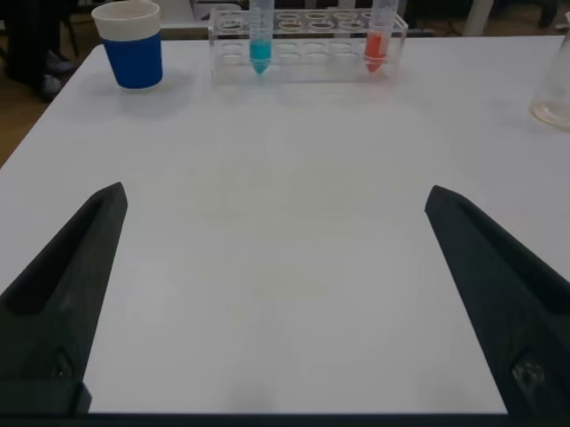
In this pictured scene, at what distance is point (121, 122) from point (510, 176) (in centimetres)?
40.0

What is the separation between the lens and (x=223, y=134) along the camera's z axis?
40.5 cm

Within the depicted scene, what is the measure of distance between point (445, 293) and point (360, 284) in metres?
0.06

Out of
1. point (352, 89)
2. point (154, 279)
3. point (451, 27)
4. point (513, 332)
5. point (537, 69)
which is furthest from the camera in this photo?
point (451, 27)

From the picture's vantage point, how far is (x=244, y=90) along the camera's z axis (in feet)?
1.58

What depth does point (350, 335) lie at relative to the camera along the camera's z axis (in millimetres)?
248

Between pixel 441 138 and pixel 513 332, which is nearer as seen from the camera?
pixel 513 332

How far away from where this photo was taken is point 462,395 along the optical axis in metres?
0.23

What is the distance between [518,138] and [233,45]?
1.253ft

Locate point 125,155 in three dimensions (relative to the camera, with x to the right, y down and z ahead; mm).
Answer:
(-160, -58, 369)

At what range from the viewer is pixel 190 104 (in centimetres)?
44.9

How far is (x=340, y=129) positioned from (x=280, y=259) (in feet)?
0.64

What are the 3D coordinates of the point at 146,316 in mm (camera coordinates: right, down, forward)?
(-91, 68, 245)

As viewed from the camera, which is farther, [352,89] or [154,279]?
[352,89]

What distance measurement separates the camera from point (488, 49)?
0.61 m

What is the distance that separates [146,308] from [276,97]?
0.31 m

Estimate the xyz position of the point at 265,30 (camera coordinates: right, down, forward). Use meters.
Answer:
(-0.024, -0.219, 0.455)

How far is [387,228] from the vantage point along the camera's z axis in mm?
319

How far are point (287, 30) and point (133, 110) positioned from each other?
22.1 centimetres

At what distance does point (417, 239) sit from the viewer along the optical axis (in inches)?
12.27

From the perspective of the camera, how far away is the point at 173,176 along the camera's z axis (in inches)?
13.77

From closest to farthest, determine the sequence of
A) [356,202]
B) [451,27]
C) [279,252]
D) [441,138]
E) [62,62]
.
[279,252]
[356,202]
[441,138]
[62,62]
[451,27]
